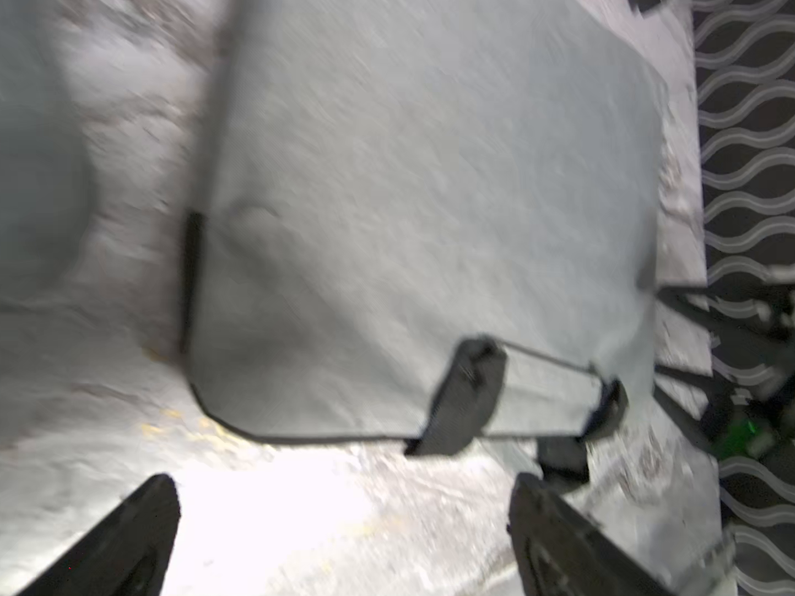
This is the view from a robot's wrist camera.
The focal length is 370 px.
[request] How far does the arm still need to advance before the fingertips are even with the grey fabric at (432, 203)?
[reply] Close to 4.3 in.
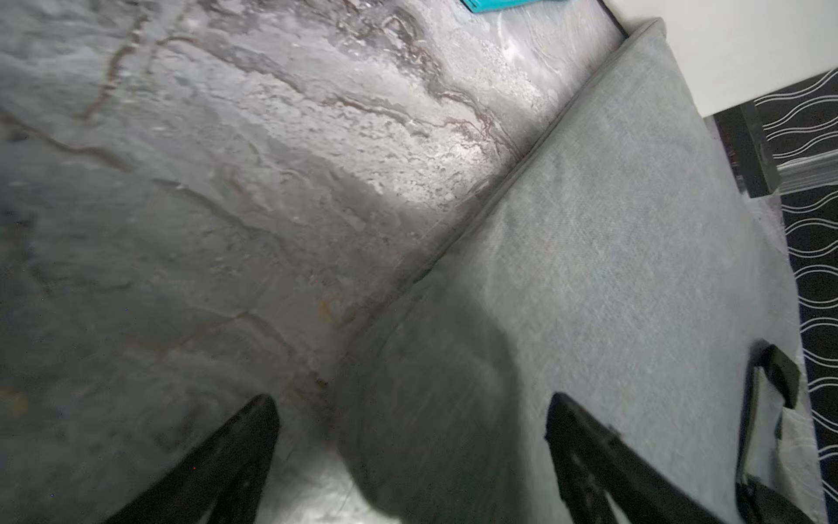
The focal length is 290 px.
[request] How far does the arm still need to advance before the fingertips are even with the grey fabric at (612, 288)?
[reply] Close to 2.5 in.
